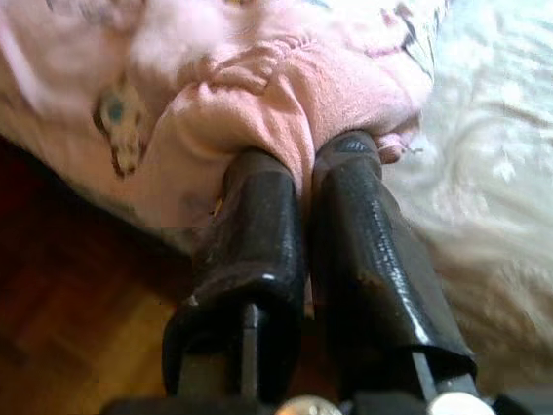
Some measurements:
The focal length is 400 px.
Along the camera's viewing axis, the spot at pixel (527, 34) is 60.7 centimeters out.
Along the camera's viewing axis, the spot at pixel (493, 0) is 63.2 centimeters out.
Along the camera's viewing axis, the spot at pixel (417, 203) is 46.5 centimeters out.
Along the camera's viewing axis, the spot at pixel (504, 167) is 50.3 centimeters out.
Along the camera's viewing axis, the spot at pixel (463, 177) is 49.0 centimeters out.
